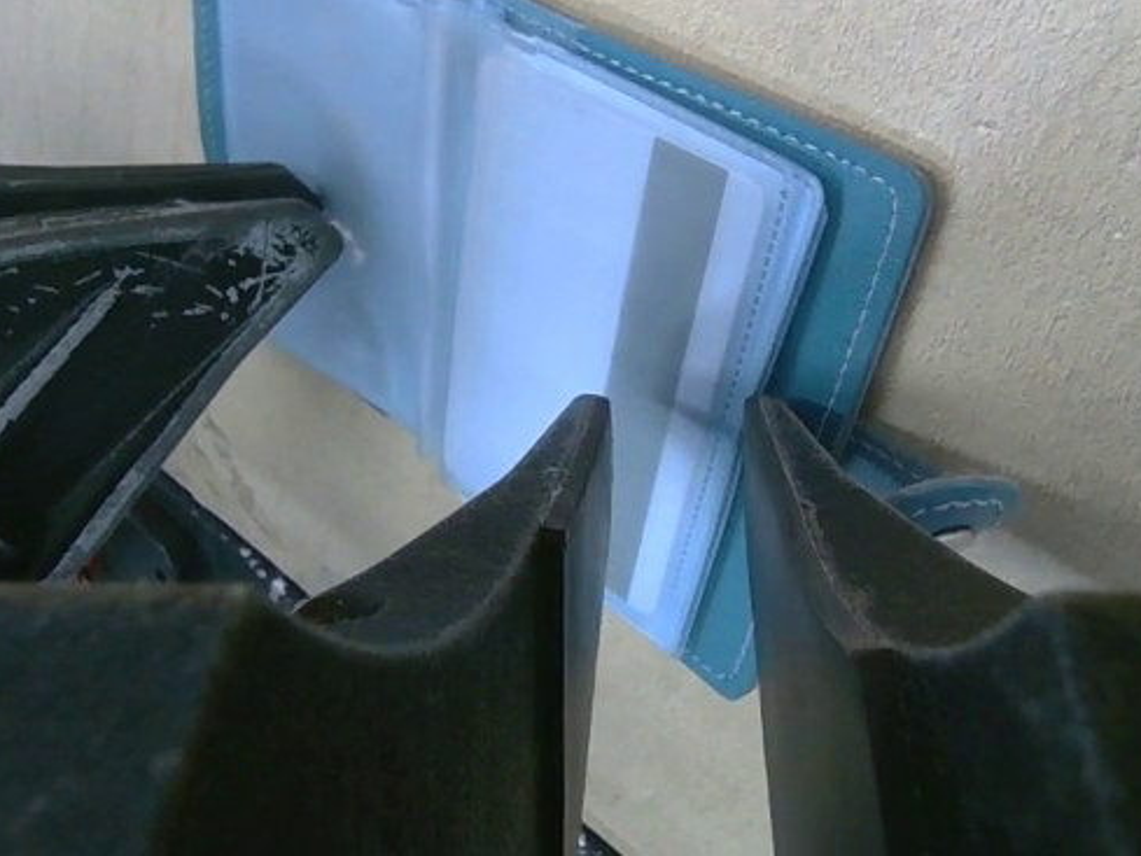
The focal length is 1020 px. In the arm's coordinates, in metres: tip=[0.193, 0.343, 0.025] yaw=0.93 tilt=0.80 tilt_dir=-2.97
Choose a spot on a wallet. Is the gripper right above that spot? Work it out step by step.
Wallet: at (628, 239)
Where the gripper would land: (725, 385)
Offset right in the image ≈ -0.019 m
Offset up in the image ≈ 0.021 m
Image right, in the arm's axes = (cos(yaw), sin(yaw)) = (cos(0.93), sin(0.93)) = (0.598, 0.802)
Image up, in the arm's axes = (-sin(yaw), cos(yaw)) = (-0.802, 0.598)
Move = offset right · image right + offset up · image up = -0.019 · (0.598, 0.802) + 0.021 · (-0.802, 0.598) = (-0.028, -0.003) m
Target = tip + move = (0.193, 0.343) + (-0.028, -0.003) = (0.165, 0.340) m
Length of the move = √((-0.028)² + (-0.003)²) = 0.028 m
Lined up (within 0.02 m)? 0.028 ≥ 0.02, so no
